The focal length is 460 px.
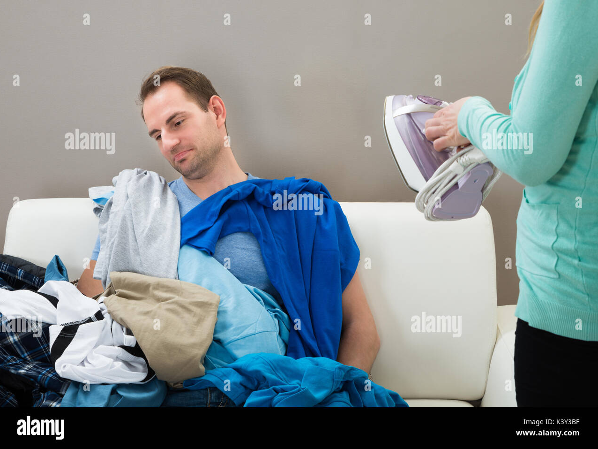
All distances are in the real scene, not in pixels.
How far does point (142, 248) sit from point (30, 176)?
64 cm

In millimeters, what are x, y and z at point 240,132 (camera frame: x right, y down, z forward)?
(-192, -301, 1505)

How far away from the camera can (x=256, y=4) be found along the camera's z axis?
1.45 metres

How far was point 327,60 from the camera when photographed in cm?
147

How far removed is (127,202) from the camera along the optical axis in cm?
124

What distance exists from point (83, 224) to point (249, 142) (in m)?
0.56

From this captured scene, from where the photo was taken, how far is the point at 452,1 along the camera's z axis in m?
1.45

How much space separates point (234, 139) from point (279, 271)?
0.53 m

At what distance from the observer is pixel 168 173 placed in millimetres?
1527

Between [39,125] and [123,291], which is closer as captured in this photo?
[123,291]

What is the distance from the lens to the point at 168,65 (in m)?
1.43

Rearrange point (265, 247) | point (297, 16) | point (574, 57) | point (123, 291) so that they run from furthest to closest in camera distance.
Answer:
1. point (297, 16)
2. point (265, 247)
3. point (123, 291)
4. point (574, 57)

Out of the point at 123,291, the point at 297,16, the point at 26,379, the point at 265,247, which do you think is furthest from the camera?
the point at 297,16

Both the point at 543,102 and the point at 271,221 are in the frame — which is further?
the point at 271,221

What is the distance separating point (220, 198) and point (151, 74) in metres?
0.43

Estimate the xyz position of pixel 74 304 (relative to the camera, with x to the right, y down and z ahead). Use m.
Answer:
(-0.48, 0.17, 0.98)

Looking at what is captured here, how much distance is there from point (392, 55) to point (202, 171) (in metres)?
0.71

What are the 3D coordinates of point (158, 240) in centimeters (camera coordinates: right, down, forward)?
(-37, 4, 120)

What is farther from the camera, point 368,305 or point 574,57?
point 368,305

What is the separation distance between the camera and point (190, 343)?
906mm

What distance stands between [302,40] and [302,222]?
0.61 meters

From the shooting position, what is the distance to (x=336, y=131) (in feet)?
4.92

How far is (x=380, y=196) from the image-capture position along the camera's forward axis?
154 centimetres
